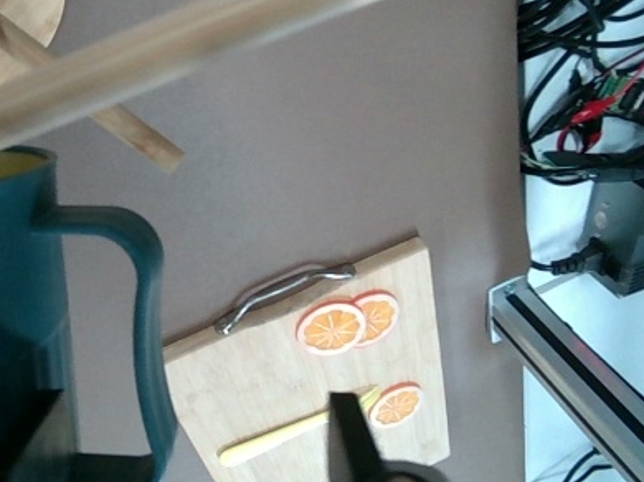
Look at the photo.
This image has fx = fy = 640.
How far is the cutting board at (246, 383) from the end effector fingertips, in centimetres? Round it. Spell it out.
thirty-eight centimetres
I need to line up with the dark teal cup. How far sideways, in centimetres? Round it. Spell it out.
four centimetres left
gripper to the handle at (99, 476): go left or go right?
left
Checking: how far is the handle at (99, 476) from my camera right now, in centimetres? Round it. Spell it out.
sixteen centimetres
